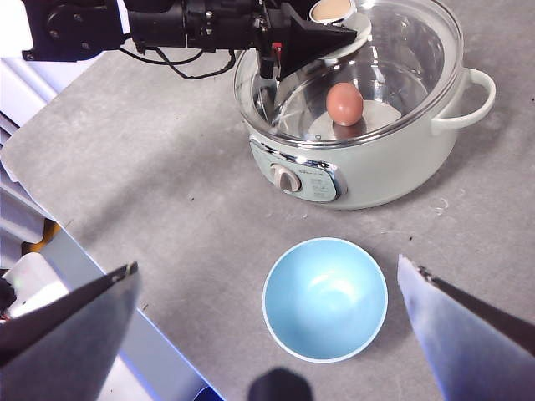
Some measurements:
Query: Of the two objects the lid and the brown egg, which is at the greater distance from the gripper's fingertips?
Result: The lid
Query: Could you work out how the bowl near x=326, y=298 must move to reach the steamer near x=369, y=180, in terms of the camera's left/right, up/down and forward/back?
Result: Right: 40 mm, up: 125 mm, back: 21 mm
